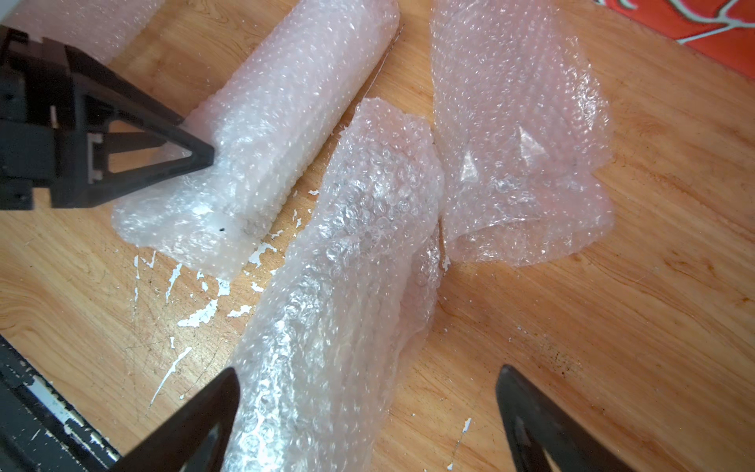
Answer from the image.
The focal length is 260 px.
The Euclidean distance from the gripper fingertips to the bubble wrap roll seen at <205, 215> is 194 millimeters.
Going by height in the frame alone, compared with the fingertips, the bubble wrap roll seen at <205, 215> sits higher.
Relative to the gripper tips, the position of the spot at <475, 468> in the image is lower.
